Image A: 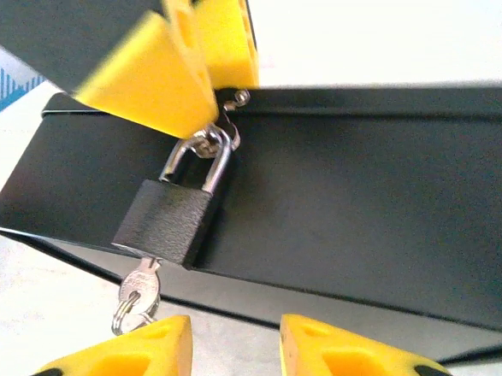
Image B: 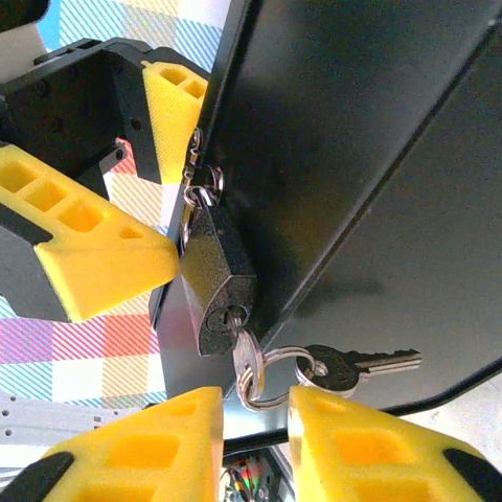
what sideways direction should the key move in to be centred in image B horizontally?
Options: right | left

left

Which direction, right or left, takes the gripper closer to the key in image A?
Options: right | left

left

